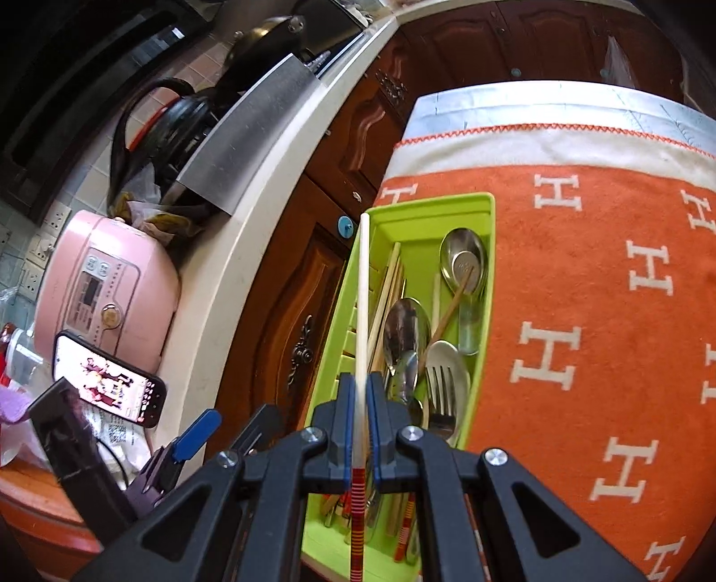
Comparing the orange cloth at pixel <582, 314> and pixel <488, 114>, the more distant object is pixel <488, 114>.
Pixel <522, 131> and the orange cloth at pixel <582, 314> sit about 218 millimetres from each other.
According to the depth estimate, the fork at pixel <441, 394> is 171 millimetres from the camera.
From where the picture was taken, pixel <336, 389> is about 210 millimetres away.
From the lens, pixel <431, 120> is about 316 millimetres away.
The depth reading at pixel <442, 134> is 286 millimetres.
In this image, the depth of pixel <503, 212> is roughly 209 millimetres.
